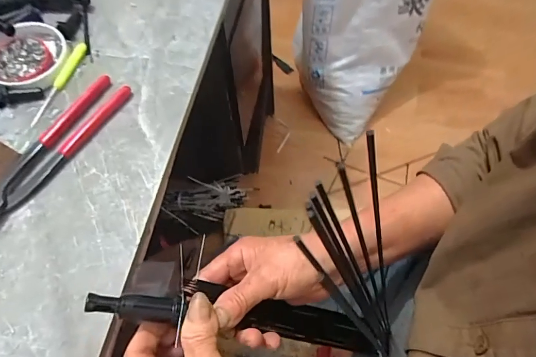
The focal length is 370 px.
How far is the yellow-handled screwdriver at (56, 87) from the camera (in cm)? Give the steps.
Opposite edges: (85, 43), (31, 128)
Physical size across the line of sight ≈ 11.2 cm
Size in the image = √((85 − 31)² + (128 − 43)²) = 101 px
Depth = focal length × physical size ÷ size in the image = 370 × 11.2 ÷ 101 = 41.0 cm
